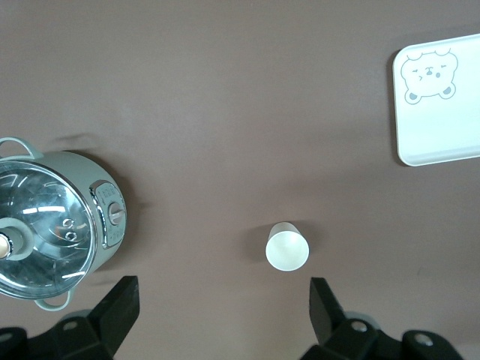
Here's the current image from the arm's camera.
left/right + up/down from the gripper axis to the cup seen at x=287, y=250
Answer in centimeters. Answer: Right 9.2 centimeters; down 9.2 centimeters.
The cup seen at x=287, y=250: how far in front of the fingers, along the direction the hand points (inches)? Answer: Around 14.0 inches.
